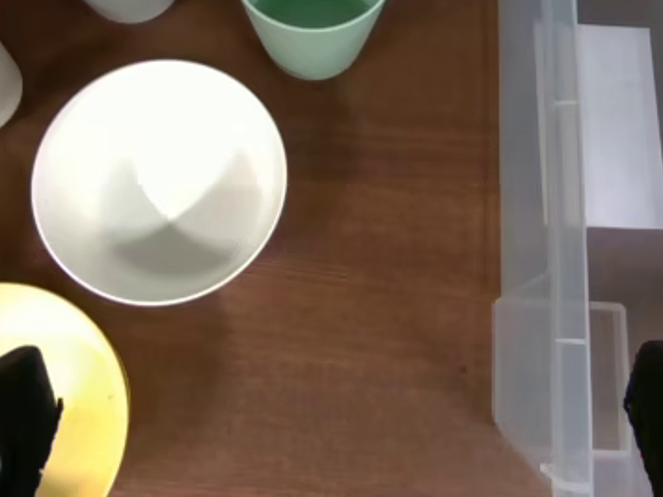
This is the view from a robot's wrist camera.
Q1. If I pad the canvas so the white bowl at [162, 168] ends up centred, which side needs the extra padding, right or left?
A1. left

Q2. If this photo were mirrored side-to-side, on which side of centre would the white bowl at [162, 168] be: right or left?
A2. right

